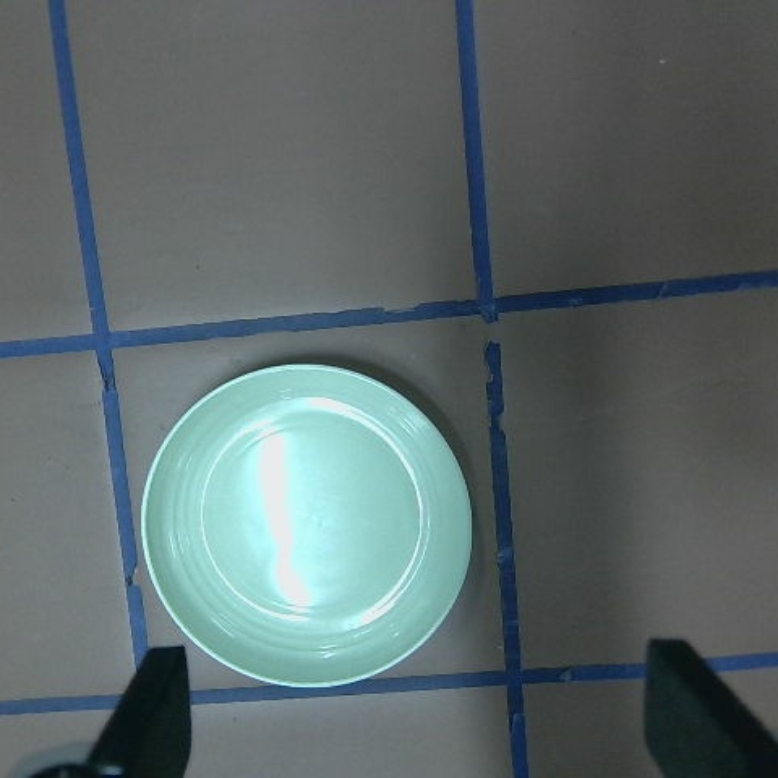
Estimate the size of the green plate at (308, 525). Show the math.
Actual span ≈ 20.9 cm
Edges: (141, 526), (470, 526)
Span in the image = 470 − 141 = 329 px
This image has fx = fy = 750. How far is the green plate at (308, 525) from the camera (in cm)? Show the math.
Depth = focal length × actual span / span in the image = 750 × 20.9 / 329 = 47.6 cm
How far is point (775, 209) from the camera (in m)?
0.451
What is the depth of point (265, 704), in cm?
50.3
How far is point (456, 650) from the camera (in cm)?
49.2
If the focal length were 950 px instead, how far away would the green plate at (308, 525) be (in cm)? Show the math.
Depth = focal length × actual span / span in the image = 950 × 20.9 / 329 = 60.3 cm
